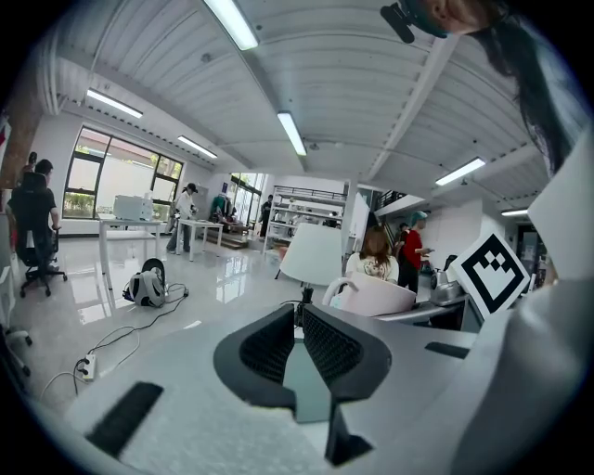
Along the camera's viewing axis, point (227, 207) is 4.90m out.
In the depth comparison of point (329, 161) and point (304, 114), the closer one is point (304, 114).
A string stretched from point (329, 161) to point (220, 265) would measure 3.57m.
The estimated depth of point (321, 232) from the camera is 0.40m.
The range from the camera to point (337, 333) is 0.07m.
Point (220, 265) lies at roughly 2.50m from the camera.
